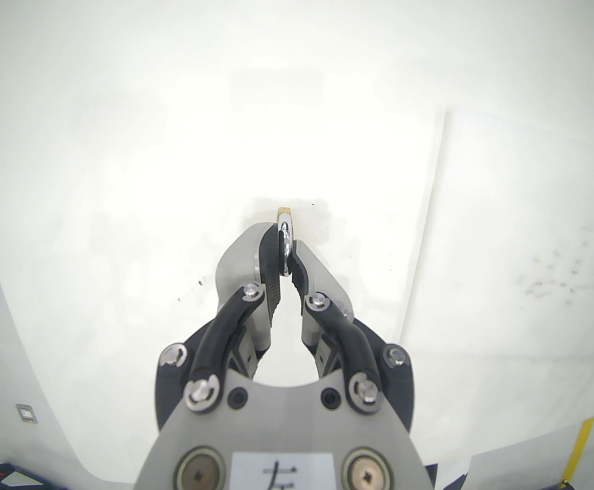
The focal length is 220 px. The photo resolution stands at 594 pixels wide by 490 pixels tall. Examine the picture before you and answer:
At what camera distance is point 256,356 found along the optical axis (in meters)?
0.100

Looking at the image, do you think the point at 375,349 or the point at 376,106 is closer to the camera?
the point at 375,349

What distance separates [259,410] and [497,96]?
0.249 m

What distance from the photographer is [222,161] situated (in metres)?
0.167

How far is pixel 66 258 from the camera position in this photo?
0.600 feet

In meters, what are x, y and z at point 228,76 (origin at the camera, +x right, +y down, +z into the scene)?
(-0.044, -0.123, 0.156)

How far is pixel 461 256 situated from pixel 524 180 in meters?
0.079

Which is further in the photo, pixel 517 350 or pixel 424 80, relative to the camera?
pixel 517 350

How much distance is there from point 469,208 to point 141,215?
26.2cm

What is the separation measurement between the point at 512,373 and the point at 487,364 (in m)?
0.035

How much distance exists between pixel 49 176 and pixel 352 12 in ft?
0.880

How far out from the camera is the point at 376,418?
0.055 metres

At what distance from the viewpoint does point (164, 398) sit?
6.3cm

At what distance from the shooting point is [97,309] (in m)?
0.192

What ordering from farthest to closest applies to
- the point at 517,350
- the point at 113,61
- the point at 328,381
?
1. the point at 517,350
2. the point at 113,61
3. the point at 328,381

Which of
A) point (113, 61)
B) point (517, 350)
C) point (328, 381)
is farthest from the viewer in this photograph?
point (517, 350)

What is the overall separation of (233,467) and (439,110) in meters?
0.223

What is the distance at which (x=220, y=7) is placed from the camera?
0.148 metres

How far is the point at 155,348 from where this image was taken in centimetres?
19.9

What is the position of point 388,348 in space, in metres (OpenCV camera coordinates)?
(0.036, 0.038, 0.080)

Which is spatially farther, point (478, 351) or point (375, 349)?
point (478, 351)

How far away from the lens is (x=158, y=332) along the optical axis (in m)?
0.196

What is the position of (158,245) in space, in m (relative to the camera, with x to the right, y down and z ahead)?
(-0.107, 0.000, 0.180)
